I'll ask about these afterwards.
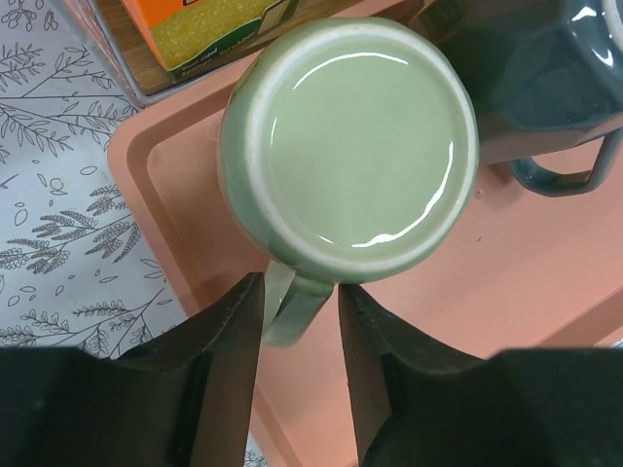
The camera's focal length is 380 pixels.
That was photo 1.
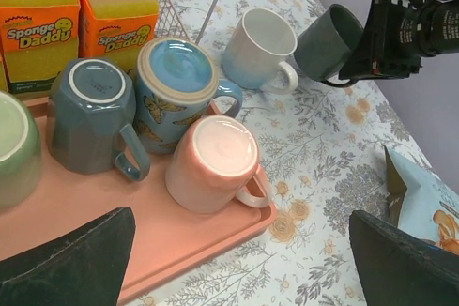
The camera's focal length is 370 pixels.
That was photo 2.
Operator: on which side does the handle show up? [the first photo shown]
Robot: right
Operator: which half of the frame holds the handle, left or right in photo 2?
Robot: left
